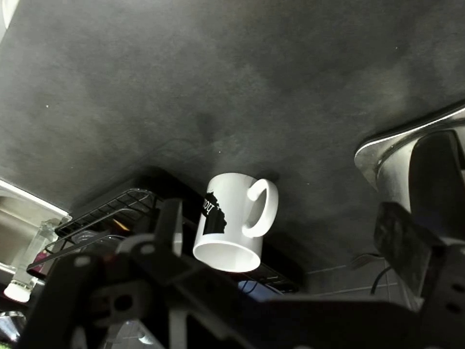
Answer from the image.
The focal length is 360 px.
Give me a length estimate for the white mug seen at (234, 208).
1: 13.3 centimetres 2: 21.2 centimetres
1: 13.3 centimetres
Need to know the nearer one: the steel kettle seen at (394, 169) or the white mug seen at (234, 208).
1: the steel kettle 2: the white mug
1: the steel kettle
